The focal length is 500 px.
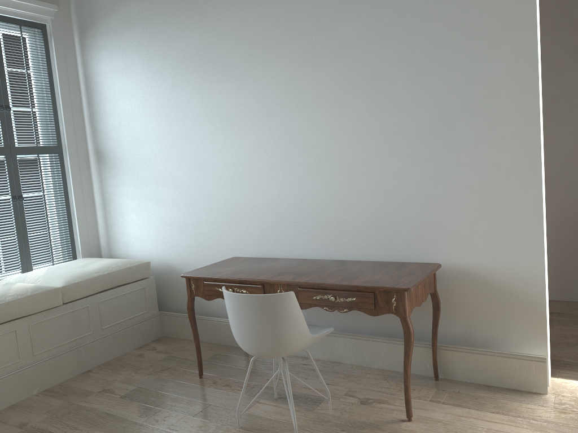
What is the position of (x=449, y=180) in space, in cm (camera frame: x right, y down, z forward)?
(88, -20, 274)

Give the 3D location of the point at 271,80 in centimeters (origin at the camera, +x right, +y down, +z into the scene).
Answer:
(-11, -88, 324)

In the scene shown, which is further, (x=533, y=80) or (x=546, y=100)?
(x=546, y=100)

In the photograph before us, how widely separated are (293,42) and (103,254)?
251cm

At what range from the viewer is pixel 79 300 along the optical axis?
3.35m

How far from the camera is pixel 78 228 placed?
423 cm

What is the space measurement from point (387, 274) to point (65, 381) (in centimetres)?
220

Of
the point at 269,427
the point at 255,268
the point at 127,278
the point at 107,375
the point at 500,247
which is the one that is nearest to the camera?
the point at 269,427

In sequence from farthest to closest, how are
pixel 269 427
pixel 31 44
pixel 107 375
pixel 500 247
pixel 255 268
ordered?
pixel 31 44
pixel 107 375
pixel 255 268
pixel 500 247
pixel 269 427

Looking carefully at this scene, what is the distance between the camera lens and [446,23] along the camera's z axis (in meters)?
2.64

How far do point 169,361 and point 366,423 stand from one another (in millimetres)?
1557

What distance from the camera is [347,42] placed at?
2.94 m

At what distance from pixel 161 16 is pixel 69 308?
216 centimetres

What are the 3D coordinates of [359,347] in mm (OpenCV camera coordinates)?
(434, 803, 3064)

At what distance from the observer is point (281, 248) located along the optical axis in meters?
3.38

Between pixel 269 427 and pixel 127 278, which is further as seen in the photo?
pixel 127 278

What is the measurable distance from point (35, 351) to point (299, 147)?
207cm

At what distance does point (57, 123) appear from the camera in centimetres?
406

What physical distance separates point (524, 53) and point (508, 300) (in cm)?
127

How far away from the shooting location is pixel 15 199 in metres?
3.75

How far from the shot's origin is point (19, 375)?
300cm

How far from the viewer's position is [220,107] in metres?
3.49

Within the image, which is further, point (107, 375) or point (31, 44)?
point (31, 44)
